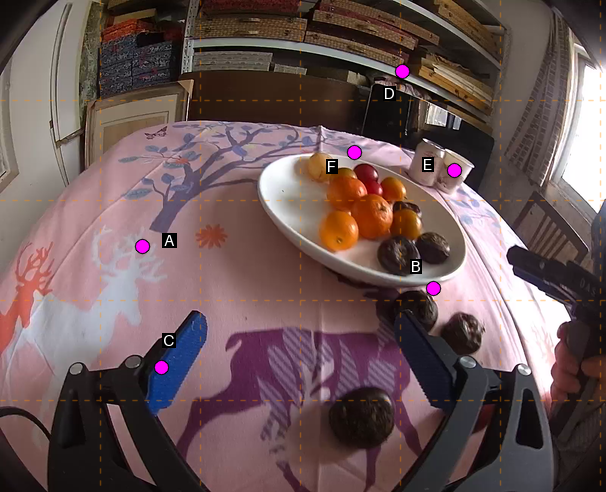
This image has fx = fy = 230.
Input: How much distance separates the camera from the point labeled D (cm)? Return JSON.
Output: {"estimate_cm": 88.7}
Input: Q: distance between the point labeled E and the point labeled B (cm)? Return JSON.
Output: {"estimate_cm": 32.1}
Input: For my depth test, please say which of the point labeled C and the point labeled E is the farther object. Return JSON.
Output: {"estimate": "point labeled E"}
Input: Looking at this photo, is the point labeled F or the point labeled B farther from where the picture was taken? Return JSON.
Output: {"estimate": "point labeled F"}
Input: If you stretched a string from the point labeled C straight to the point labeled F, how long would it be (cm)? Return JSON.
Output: {"estimate_cm": 50.3}
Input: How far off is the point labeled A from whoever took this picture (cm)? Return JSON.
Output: {"estimate_cm": 18.9}
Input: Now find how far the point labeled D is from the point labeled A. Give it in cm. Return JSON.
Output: {"estimate_cm": 137.4}
